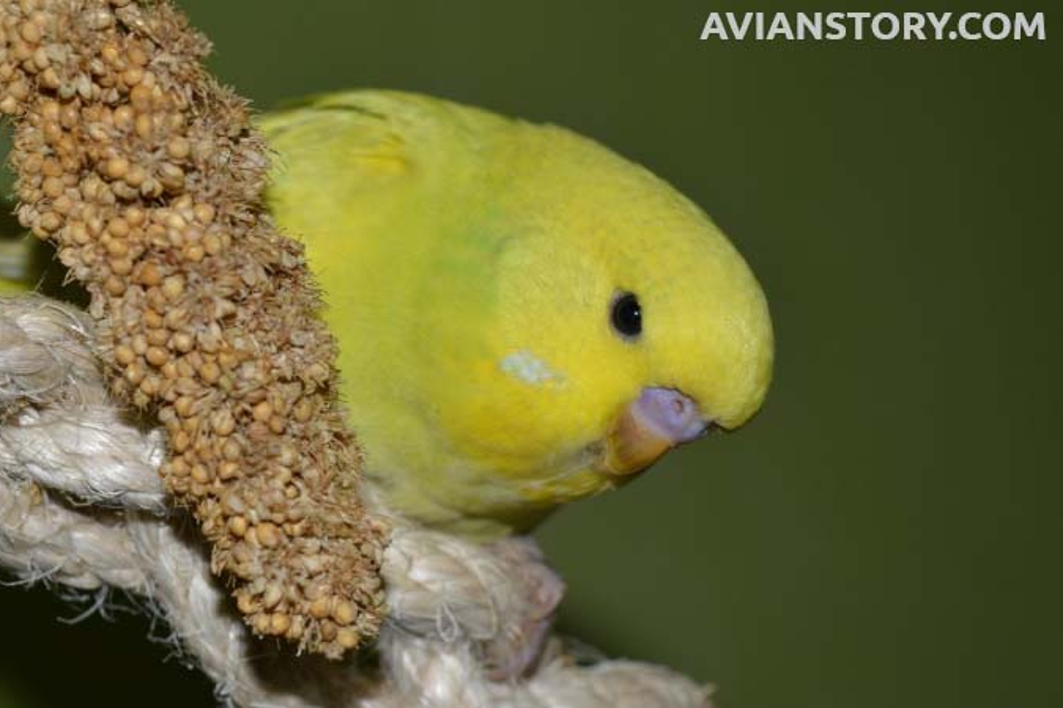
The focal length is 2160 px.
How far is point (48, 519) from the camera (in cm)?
15.8
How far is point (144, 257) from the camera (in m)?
0.138
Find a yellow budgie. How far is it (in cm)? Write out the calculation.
Pixel: (509, 306)
Endpoints: (263, 129), (736, 425)
Size in the image = √((736 − 263)² + (425 − 129)²) = 558 px
True size ≈ 4.7 cm
Distance from the camera = focal length × true size ÷ size in the image = 2160 × 4.7 ÷ 558 = 18.2 cm
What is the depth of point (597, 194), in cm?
18.2
